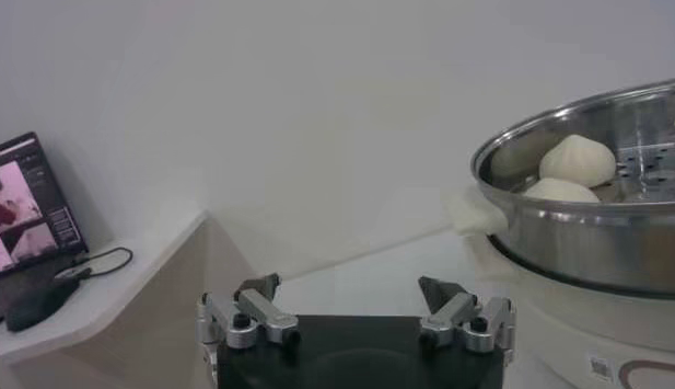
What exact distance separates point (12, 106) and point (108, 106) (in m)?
0.189

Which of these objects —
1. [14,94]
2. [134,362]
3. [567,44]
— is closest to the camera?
[567,44]

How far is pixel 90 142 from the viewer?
696 millimetres

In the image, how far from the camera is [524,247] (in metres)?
0.314

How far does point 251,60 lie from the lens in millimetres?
640

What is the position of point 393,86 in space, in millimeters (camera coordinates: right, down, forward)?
(100, -194, 644)

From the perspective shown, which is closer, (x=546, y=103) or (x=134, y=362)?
(x=546, y=103)

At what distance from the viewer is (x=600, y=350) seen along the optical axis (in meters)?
0.305

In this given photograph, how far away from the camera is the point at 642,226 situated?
231 mm

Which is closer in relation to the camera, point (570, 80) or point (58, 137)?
point (570, 80)

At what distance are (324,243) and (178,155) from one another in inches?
13.24

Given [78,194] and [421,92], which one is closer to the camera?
[421,92]

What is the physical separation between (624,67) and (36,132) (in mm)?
1078

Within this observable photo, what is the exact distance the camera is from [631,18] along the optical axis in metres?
0.577

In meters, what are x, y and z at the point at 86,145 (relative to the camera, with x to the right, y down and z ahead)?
(-0.492, -0.096, 0.698)

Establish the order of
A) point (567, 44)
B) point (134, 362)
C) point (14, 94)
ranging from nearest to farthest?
point (567, 44)
point (14, 94)
point (134, 362)

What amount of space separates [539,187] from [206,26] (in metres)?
0.584

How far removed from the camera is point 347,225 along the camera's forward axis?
0.728 meters

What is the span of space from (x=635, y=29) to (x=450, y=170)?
36.6cm

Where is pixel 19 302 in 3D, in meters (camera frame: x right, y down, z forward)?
(-0.422, 0.143, 0.472)

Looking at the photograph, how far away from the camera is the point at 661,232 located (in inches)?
8.93

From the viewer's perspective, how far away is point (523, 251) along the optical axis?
0.318m

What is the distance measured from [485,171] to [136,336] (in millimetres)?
850
